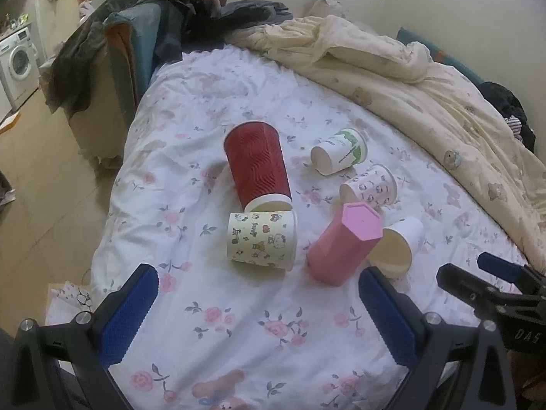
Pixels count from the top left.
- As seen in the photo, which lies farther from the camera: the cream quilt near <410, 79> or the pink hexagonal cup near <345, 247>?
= cream quilt
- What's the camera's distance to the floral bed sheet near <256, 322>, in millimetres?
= 224
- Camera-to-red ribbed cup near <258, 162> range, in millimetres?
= 288
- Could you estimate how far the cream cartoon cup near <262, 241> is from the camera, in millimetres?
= 232
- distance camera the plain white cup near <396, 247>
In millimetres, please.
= 251
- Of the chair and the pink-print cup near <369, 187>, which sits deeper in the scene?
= chair
